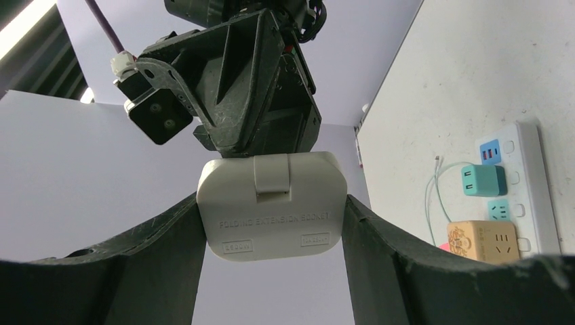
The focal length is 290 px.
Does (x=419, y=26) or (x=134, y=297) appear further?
(x=419, y=26)

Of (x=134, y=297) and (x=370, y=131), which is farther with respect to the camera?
(x=370, y=131)

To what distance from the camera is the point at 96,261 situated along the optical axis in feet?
0.202

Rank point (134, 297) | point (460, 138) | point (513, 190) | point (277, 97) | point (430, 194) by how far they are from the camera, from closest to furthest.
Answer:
1. point (134, 297)
2. point (277, 97)
3. point (513, 190)
4. point (460, 138)
5. point (430, 194)

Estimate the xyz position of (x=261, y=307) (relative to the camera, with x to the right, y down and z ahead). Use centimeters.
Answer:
(-6.1, 34.9, 72.0)

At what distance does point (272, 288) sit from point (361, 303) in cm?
70.1

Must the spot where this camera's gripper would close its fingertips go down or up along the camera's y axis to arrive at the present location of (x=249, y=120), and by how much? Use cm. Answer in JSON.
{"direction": "up", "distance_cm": 3.6}

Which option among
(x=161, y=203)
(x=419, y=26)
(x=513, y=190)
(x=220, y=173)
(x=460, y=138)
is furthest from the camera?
(x=161, y=203)

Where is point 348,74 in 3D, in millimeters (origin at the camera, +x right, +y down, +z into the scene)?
(198, -291, 932)

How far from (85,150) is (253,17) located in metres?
0.960

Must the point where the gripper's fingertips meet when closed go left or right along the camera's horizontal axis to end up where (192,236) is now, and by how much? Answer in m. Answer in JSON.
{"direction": "left", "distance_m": 0.032}

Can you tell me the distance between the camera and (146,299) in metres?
0.080

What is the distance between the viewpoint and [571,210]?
0.333 meters

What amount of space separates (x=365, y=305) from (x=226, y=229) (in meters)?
0.063

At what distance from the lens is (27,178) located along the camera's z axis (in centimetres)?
82.4

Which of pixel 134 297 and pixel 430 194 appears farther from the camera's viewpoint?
pixel 430 194

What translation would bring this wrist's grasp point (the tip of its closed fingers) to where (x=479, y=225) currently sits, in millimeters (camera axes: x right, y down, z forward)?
(245, 56, 211)

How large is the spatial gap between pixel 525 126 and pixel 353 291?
0.395 m

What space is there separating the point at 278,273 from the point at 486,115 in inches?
23.10

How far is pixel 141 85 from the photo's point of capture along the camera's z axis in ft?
0.753

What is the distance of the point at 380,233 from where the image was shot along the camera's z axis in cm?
9.1

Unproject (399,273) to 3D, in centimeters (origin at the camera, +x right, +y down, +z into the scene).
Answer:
(2.7, 2.5, 6.9)

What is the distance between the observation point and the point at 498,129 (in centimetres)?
43.8

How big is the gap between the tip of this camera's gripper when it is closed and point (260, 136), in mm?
51

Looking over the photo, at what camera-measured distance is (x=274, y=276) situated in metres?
0.766

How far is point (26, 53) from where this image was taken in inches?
87.79

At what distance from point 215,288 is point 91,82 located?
0.772m
